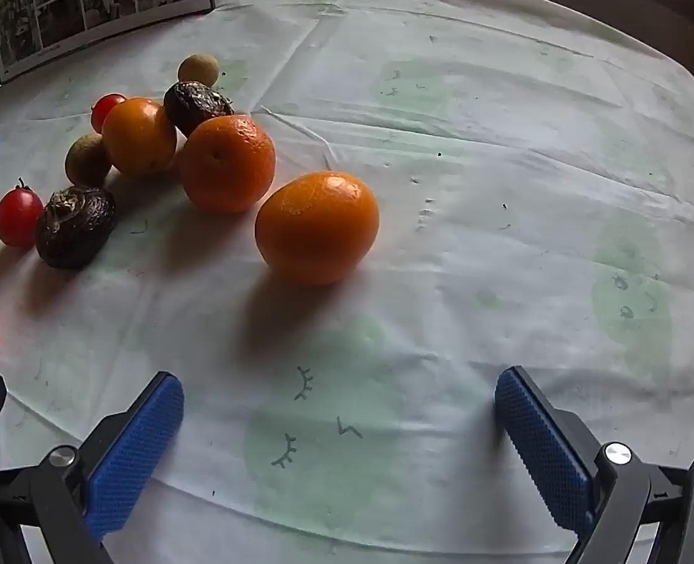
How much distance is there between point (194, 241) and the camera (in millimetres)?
144

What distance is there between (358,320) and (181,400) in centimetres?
6.3

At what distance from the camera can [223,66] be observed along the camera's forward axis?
0.22m

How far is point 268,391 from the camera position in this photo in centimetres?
11.4

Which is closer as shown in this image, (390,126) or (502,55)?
(390,126)

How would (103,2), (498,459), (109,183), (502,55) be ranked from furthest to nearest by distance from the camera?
(103,2) → (502,55) → (109,183) → (498,459)

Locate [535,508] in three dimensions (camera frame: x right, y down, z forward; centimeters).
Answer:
(5.7, 7.0, 9.1)

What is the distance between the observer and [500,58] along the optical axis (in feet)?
0.77

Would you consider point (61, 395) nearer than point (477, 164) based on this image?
Yes

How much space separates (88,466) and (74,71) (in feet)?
1.20

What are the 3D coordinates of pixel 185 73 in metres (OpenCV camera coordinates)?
(-0.099, -0.128, 0.195)

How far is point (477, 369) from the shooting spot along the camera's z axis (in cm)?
11.6

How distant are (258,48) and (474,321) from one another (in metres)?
0.24

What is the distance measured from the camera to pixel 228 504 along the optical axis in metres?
0.10

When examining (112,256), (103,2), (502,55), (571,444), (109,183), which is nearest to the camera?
(571,444)

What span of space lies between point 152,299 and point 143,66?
0.22m

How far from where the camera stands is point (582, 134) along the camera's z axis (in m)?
0.19

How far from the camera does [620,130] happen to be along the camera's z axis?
19.4cm

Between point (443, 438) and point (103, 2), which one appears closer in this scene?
point (443, 438)

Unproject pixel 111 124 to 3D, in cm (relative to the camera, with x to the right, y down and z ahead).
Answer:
(-11.0, -7.3, 14.3)

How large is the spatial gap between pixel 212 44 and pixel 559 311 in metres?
0.30

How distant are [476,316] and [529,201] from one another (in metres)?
0.07

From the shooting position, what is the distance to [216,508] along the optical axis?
0.310ft
